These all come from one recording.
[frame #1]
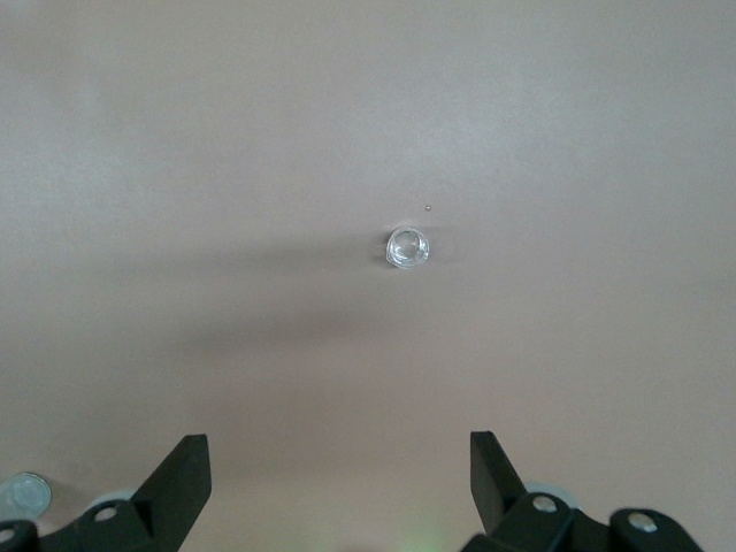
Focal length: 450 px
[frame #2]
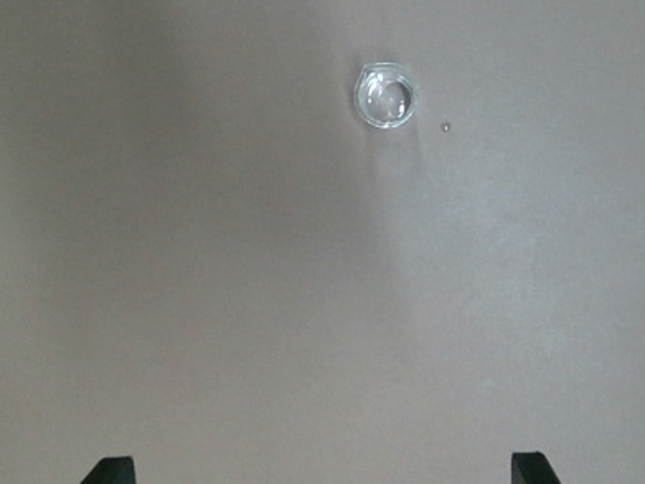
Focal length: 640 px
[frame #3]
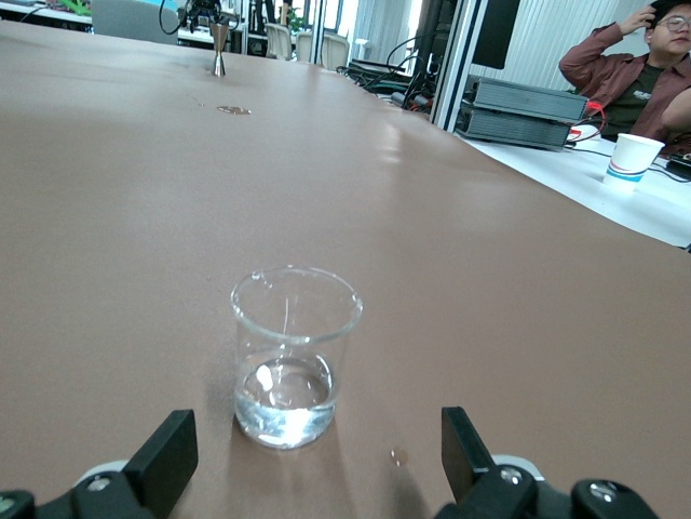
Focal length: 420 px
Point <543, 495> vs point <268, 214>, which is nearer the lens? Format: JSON {"result": "point <543, 495>"}
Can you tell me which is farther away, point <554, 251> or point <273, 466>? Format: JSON {"result": "point <554, 251>"}
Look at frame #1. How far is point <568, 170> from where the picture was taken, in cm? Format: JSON {"result_cm": 57}
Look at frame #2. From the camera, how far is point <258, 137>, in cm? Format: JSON {"result_cm": 57}
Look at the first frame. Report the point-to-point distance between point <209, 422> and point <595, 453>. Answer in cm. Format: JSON {"result_cm": 57}
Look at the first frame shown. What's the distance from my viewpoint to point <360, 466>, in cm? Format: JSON {"result_cm": 67}
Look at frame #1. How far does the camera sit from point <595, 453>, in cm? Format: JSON {"result_cm": 65}
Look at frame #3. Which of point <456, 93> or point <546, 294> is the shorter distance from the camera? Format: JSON {"result": "point <546, 294>"}
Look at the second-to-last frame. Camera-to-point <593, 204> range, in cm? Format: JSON {"result_cm": 54}
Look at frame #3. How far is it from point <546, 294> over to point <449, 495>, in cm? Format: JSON {"result_cm": 21}
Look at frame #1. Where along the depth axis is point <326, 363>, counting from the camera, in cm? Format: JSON {"result_cm": 63}
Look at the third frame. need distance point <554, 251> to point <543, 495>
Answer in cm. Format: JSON {"result_cm": 34}
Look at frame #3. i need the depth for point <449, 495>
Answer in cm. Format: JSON {"result_cm": 17}
